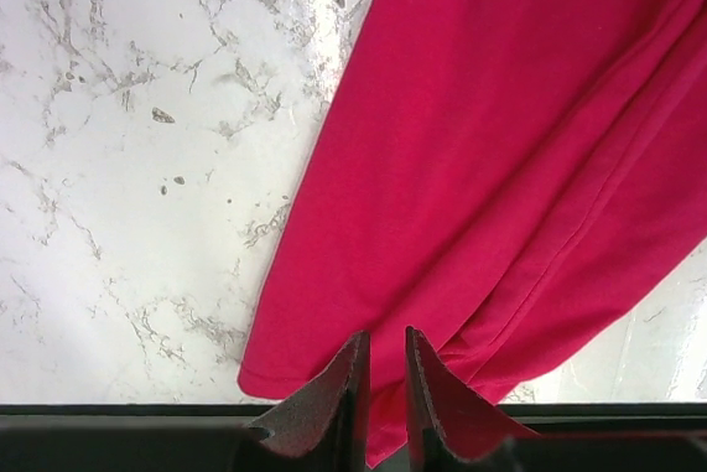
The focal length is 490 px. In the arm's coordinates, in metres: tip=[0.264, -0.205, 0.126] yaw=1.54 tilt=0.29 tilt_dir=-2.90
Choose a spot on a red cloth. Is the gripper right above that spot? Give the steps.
Red cloth: at (530, 146)
Going straight down, the gripper lands at: (405, 191)
Gap right in the picture: about 0.057 m
Gap up in the picture: about 0.025 m
Picture right, in the arm's axes = (cos(yaw), sin(yaw)) = (cos(1.54), sin(1.54)) = (0.031, 1.000)
Picture up, in the arm's axes = (-sin(yaw), cos(yaw)) = (-1.000, 0.031)
Move = gap right * picture right + gap up * picture up = 0.057 * (0.031, 1.000) + 0.025 * (-1.000, 0.031) = (-0.023, 0.058) m
New position = tip + move = (0.264, -0.205) + (-0.023, 0.058) = (0.241, -0.147) m
Distance to move = sqrt((-0.023)^2 + 0.058^2) = 0.062 m
Lined up (within 0.02 m)? 0.062 >= 0.02, so no
